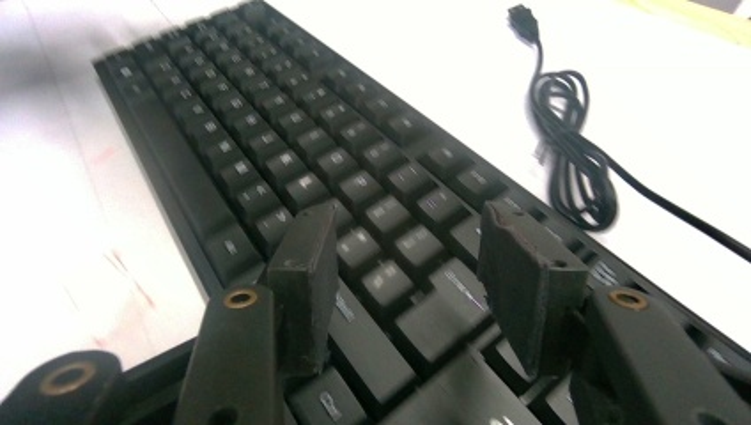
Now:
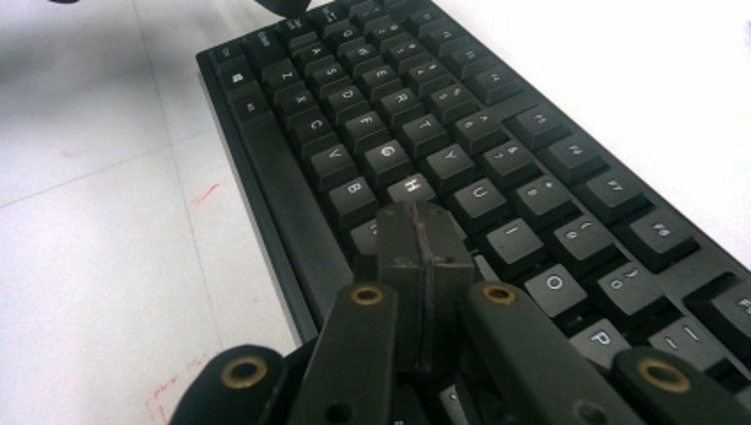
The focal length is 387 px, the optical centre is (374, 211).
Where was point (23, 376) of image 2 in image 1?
out of view
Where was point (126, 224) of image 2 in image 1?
[31, 179]
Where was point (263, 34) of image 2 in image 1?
[148, 43]
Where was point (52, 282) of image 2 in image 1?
out of view
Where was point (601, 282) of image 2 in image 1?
[362, 156]
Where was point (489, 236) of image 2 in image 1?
[297, 141]
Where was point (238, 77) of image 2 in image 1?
[125, 70]
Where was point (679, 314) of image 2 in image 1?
[407, 167]
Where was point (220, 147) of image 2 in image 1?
[114, 124]
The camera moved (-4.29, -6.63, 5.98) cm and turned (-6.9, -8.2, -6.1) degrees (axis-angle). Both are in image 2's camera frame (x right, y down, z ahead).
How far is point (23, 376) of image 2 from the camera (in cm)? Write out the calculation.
In image 1: out of view, so can't triangulate
Depth by eye: about 13.2 cm
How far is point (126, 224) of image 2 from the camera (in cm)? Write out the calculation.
In image 1: (31, 179)
Lens distortion: small
Corrected for the turn = (31, 179) rotated by (6.9, 8.2, 6.1) degrees = (120, 107)
Disparity in y = 107 - 224 = -117 px
Pixels from centre = 107 - 211 = -104 px
Depth = (focal length * move down - pixels from centre * move ahead) / disparity = (387 * (-6.63) - (-104) * 5.98) / (-117) = (-2565.81 - (-621.92)) / (-117) = -1943.89 / (-117) = 16.6 cm
